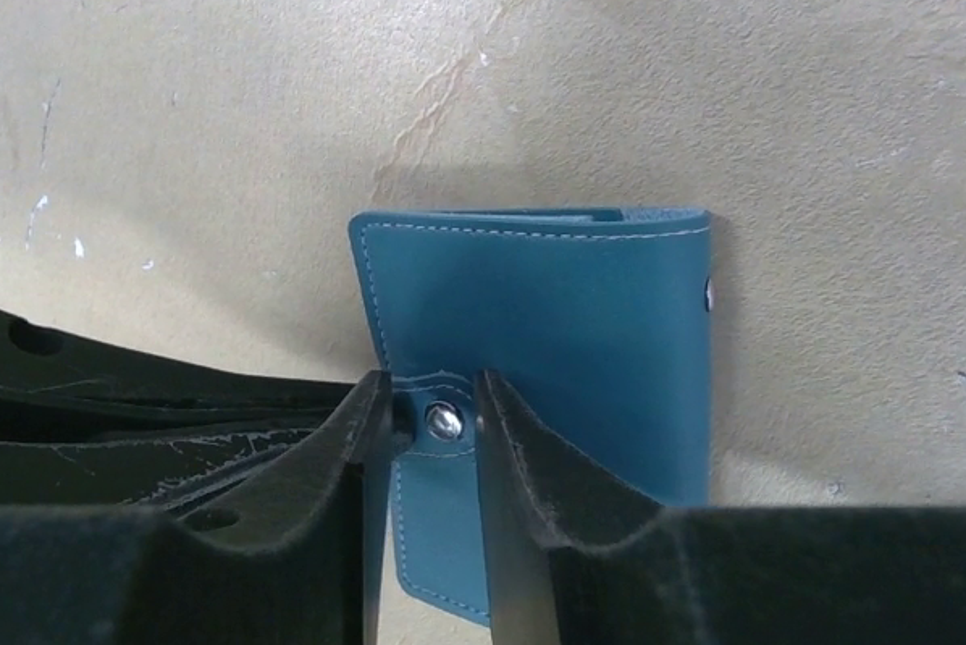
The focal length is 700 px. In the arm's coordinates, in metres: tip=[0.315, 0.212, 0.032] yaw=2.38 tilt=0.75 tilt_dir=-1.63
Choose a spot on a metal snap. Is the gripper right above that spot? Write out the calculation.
Metal snap: at (443, 421)
Going straight down, the gripper lands at: (449, 370)
Error right in the picture ≈ 0.000 m
Error up in the picture ≈ -0.011 m
Picture right, in the arm's axes = (cos(yaw), sin(yaw)) = (cos(2.38), sin(2.38)) = (-0.724, 0.690)
Picture up, in the arm's axes = (-sin(yaw), cos(yaw)) = (-0.690, -0.724)
Move = error right × picture right + error up × picture up = 0.000 × (-0.724, 0.690) + (-0.011) × (-0.690, -0.724) = (0.008, 0.008) m
New position = tip + move = (0.315, 0.212) + (0.008, 0.008) = (0.323, 0.220) m
Distance to move = √(0.008² + 0.008²) = 0.011 m
Lined up (within 0.02 m)? 0.011 < 0.02, so yes
